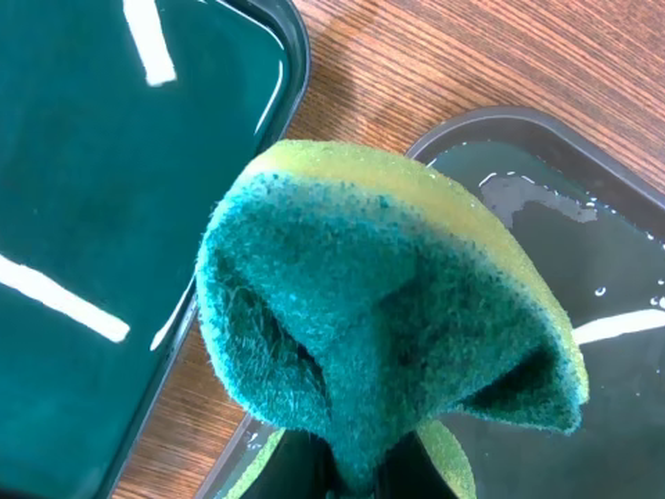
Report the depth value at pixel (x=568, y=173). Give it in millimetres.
187 millimetres
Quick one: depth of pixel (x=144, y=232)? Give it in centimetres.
19.3 centimetres
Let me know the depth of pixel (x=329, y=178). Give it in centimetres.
6.7 centimetres
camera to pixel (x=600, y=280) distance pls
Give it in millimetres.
205 millimetres
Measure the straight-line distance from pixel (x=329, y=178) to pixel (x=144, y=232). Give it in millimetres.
149 millimetres
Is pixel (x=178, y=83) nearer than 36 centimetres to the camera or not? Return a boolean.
true
